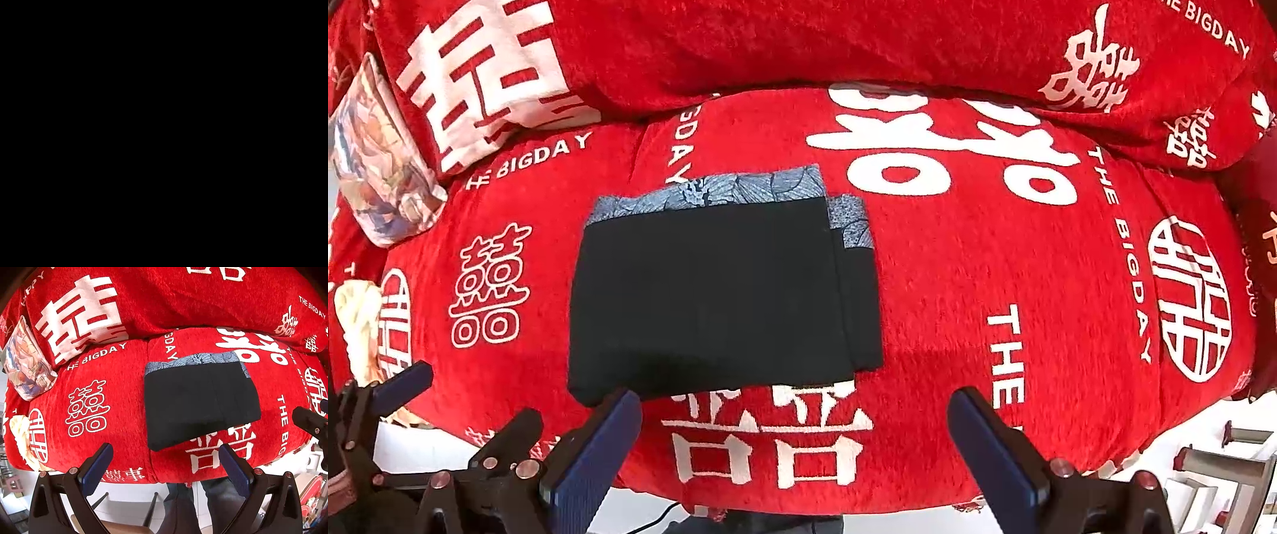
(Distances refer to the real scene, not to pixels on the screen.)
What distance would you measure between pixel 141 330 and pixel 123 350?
4.03 inches

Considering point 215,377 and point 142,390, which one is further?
point 142,390

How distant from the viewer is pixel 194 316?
1.129 feet

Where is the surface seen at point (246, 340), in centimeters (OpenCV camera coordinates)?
(32.2, -25.9, 37.6)

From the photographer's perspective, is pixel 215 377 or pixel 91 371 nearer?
pixel 215 377

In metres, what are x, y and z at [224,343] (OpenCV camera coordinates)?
(0.214, -0.224, 0.379)

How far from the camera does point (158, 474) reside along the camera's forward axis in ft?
1.116

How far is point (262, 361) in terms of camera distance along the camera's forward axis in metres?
0.345

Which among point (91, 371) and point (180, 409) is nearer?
point (180, 409)

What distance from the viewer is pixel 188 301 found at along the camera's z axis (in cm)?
28.3

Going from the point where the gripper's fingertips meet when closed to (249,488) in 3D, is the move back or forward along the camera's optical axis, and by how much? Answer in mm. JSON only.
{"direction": "back", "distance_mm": 76}

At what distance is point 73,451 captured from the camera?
32.9 centimetres

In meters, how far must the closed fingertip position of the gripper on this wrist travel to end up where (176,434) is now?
0.136

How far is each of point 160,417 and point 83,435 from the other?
273mm

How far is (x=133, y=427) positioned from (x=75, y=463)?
0.878 feet

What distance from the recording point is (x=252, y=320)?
0.310m

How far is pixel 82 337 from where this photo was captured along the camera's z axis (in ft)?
1.073

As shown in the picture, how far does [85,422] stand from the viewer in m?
0.345

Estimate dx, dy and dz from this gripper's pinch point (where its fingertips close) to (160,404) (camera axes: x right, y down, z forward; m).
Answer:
(-0.011, -0.039, 0.144)

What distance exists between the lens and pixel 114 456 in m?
0.332

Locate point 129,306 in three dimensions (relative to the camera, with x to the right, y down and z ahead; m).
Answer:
(-0.109, -0.301, 0.281)

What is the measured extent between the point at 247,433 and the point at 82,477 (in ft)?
1.239

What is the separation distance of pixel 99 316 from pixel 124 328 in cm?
10.0

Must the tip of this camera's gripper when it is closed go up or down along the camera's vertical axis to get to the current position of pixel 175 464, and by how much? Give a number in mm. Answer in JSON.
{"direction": "down", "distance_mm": 125}

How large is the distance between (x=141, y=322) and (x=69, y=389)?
355 millimetres
